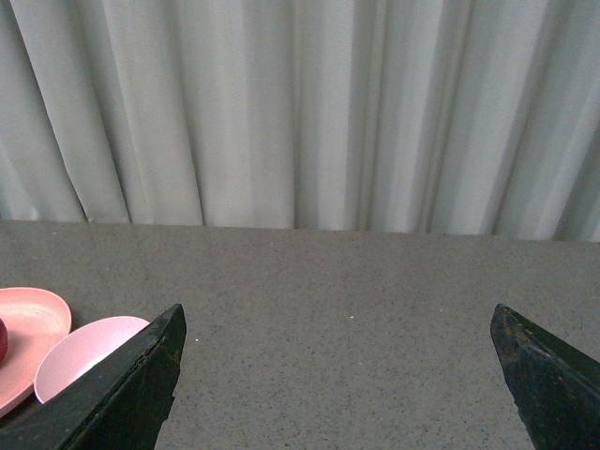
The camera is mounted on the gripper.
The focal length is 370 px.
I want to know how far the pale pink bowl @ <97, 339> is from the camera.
It's about 43.3 centimeters away.
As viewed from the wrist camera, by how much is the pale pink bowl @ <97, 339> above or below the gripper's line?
Should be 25.9 centimeters down.
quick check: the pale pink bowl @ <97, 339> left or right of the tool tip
Left, as far as I can tell.
